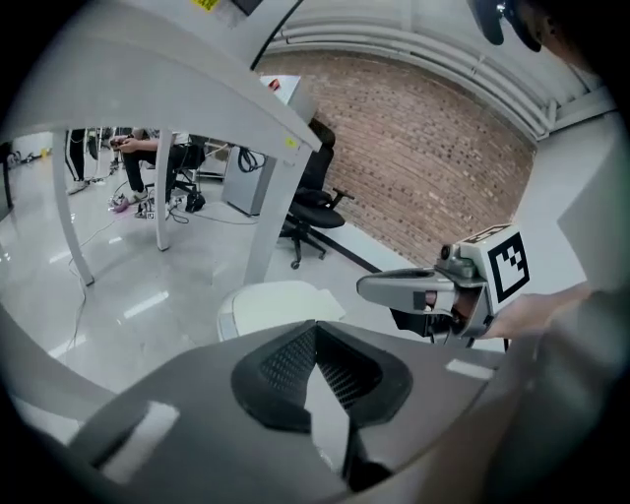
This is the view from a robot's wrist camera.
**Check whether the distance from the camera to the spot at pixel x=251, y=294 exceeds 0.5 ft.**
yes

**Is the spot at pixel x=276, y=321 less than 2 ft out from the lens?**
yes

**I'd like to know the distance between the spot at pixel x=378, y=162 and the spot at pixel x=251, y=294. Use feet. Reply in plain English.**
I'd say 5.7 ft.

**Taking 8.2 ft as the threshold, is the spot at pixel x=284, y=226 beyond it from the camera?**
no

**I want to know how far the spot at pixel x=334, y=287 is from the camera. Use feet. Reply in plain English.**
3.9 ft from the camera.

